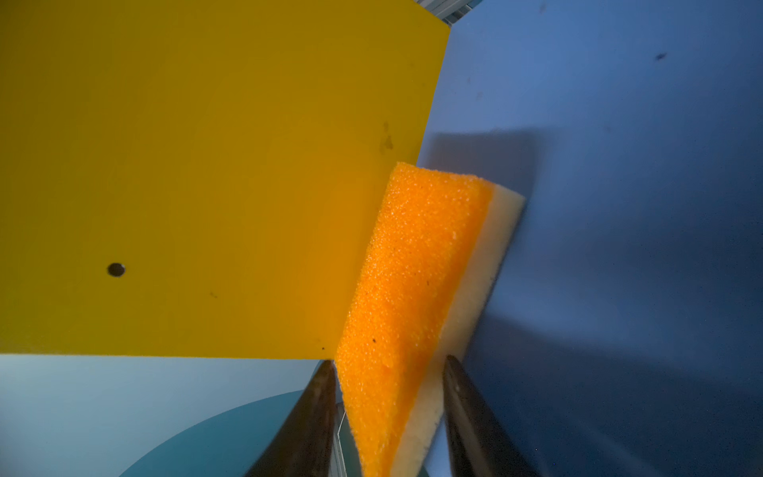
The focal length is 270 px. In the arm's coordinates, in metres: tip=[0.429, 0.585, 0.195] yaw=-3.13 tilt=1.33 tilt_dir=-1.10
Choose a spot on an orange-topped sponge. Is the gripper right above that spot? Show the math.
Orange-topped sponge: pixel (446, 221)
Going straight down, the gripper lands at: (406, 372)
Error right in the picture ≈ 0.033 m
Error up in the picture ≈ 0.044 m
Picture right, in the arm's axes = (cos(yaw), sin(yaw)) = (cos(-3.13), sin(-3.13)) = (-1.000, -0.012)
Picture up, in the arm's axes = (-sin(yaw), cos(yaw)) = (0.012, -1.000)
Move = error right × picture right + error up × picture up = 0.033 × (-1.000, -0.012) + 0.044 × (0.012, -1.000) = (-0.032, -0.044) m
Target = tip + move = (0.429, 0.585) + (-0.032, -0.044) = (0.397, 0.541) m
Length of the move = √((-0.032)² + (-0.044)²) = 0.054 m
Lined up (within 0.02 m)? 0.054 ≥ 0.02, so no
